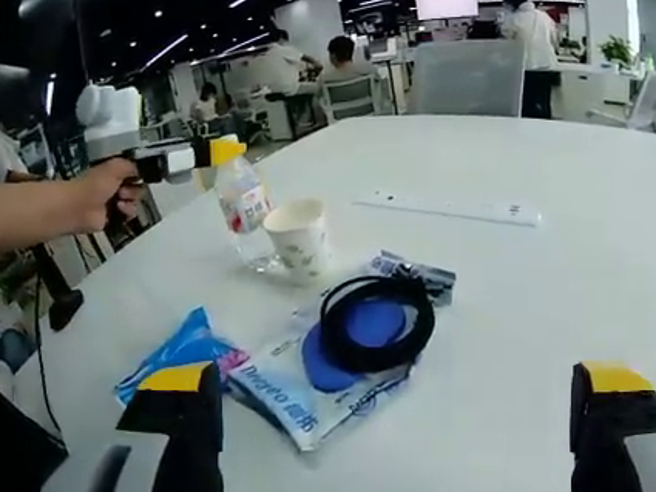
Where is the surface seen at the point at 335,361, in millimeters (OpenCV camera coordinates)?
(4, 100, 272)

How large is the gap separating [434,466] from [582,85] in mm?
3069

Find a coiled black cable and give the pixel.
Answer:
[374, 310]

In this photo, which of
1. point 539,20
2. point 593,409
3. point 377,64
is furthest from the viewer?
point 377,64

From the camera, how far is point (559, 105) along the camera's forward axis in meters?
2.12

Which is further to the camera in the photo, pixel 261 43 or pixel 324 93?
pixel 261 43

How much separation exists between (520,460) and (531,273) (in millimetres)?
208

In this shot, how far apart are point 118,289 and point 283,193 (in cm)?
38.2

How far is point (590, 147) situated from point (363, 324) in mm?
665

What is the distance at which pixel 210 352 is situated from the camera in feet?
0.95

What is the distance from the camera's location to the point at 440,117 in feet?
3.06

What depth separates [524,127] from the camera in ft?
2.37

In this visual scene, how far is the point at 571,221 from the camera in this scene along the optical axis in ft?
1.15

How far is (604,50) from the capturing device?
1.88m

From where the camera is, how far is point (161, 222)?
0.72m

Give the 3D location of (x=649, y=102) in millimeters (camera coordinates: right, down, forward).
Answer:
(1806, -823, 1050)

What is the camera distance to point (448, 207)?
459mm

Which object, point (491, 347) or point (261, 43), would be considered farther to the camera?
point (261, 43)
